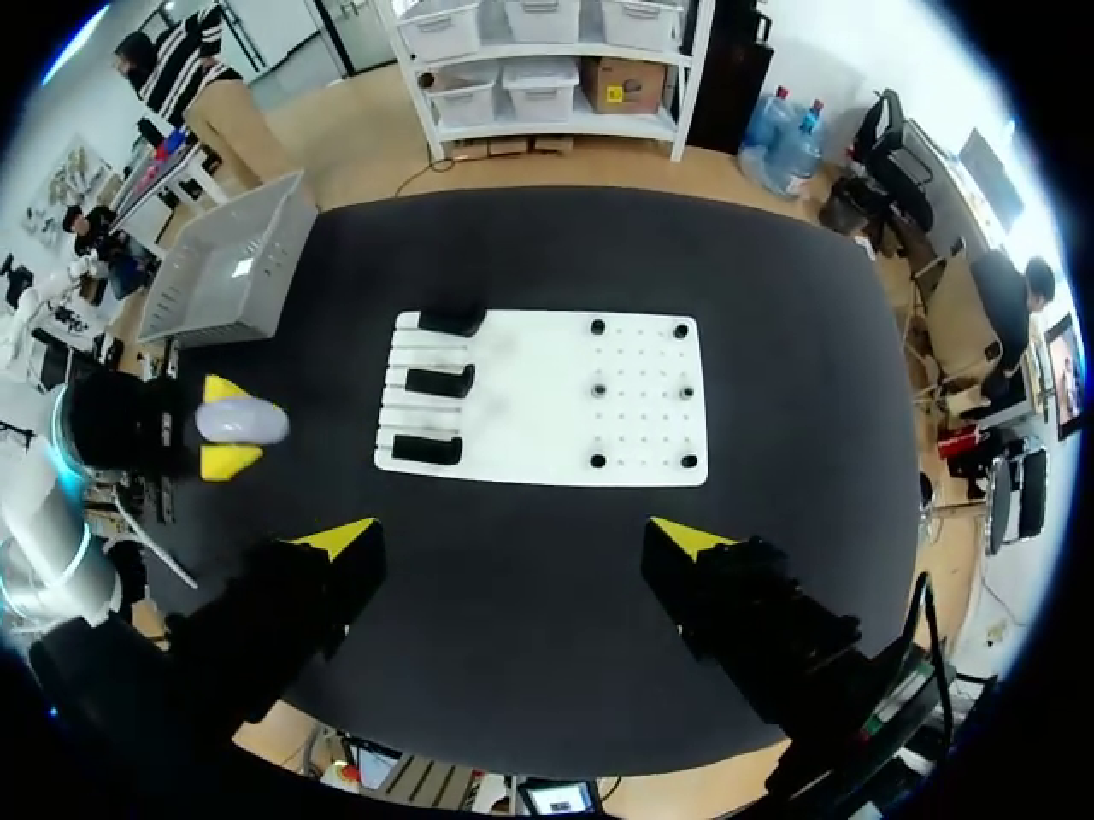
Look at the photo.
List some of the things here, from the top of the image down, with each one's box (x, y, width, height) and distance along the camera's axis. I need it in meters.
- white metal shelf: [438, 89, 239, 53]; 1.193 m
- cardboard box: [533, 135, 41, 19]; 1.338 m
- cardboard box: [489, 137, 41, 20]; 1.360 m
- white pegboard: [374, 311, 334, 176]; 0.311 m

